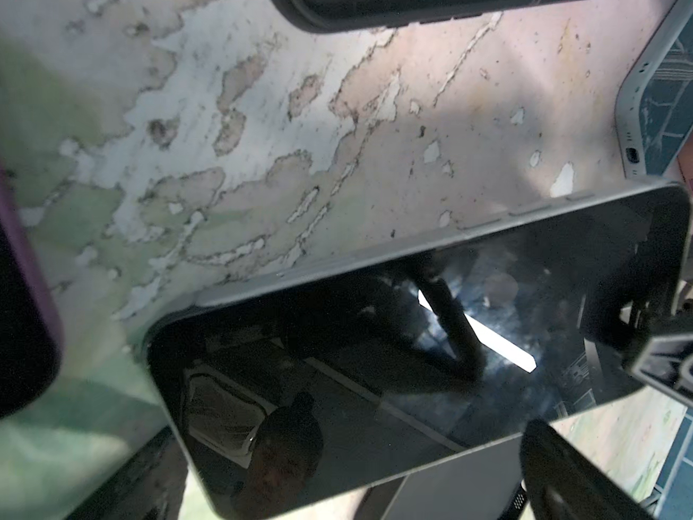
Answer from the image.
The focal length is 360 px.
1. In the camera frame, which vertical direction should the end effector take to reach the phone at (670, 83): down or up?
Up.
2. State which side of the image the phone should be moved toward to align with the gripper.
Left.
